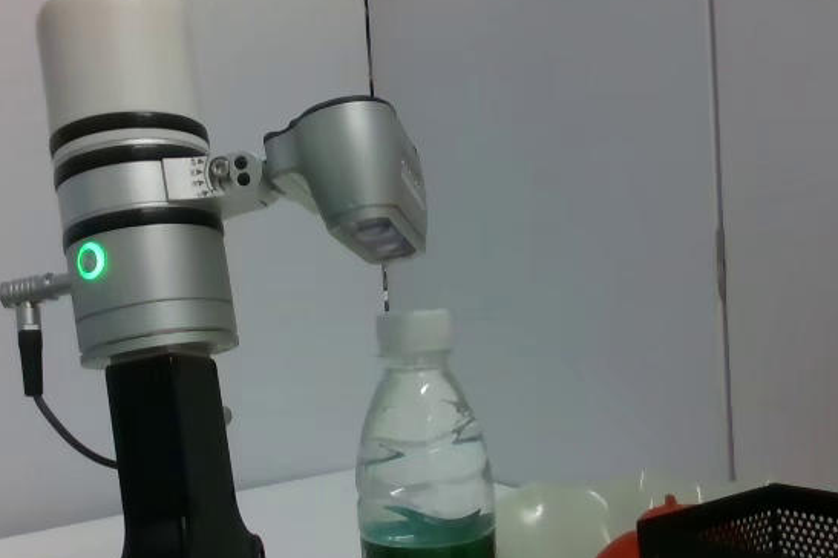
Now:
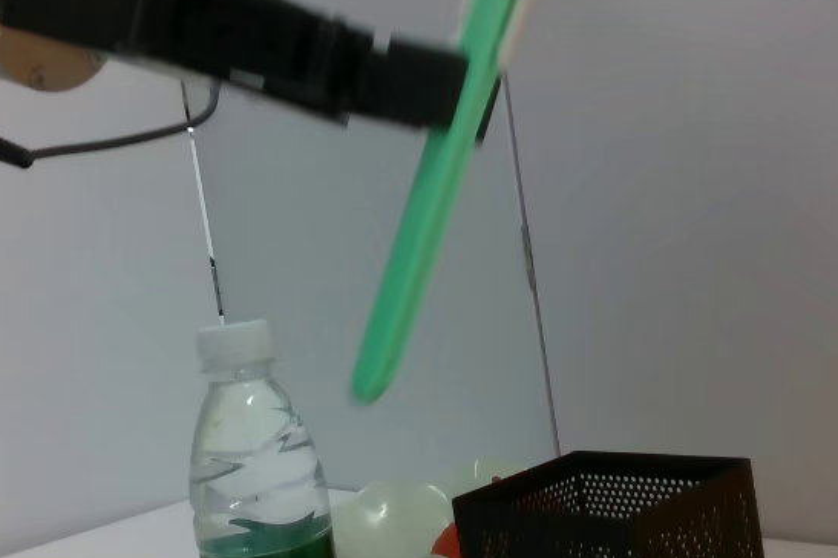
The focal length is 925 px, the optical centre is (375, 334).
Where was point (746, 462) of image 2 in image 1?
out of view
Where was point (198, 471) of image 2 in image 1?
[366, 453]
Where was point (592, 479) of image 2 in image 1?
[790, 515]
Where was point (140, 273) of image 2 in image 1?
[314, 247]
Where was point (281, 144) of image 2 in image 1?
[465, 128]
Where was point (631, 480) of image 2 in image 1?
[835, 522]
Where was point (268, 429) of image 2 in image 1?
[440, 422]
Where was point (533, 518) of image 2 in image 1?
[728, 554]
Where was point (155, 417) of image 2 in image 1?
[316, 389]
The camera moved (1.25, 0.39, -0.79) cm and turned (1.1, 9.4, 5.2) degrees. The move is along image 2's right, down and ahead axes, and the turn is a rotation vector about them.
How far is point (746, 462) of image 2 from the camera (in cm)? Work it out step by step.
Same point in image 1: out of view, so can't triangulate
Estimated depth ≈ 30.5 cm
